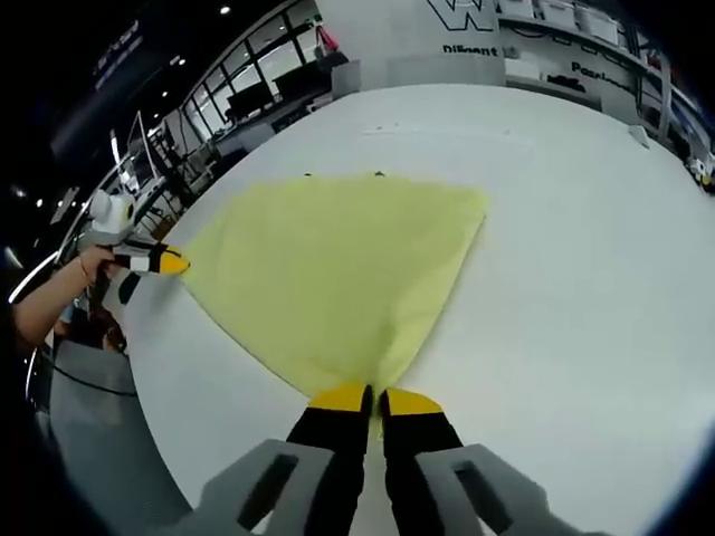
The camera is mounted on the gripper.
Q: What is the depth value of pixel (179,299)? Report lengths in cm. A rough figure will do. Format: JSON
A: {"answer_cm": 24}
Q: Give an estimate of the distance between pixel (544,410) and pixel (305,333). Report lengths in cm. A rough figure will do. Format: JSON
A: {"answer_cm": 16}
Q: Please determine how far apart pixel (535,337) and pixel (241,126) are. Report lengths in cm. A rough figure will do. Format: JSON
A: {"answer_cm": 278}
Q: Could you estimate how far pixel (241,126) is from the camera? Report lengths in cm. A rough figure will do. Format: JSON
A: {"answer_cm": 181}
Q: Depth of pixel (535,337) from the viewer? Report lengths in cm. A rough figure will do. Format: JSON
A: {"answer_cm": 11}
